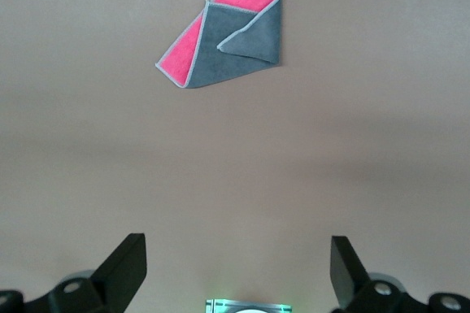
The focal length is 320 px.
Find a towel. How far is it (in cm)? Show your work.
Pixel: (232, 41)
Opposite edges: (201, 13), (265, 69)
Apparent size = √((265 − 201)² + (69 − 13)²) = 85 px
Real size ≈ 14.7 cm
Depth = focal length × real size ÷ apparent size = 320 × 14.7 ÷ 85 = 55.3 cm
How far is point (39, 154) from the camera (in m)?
0.617
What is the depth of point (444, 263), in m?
0.668
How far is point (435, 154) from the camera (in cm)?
60.5
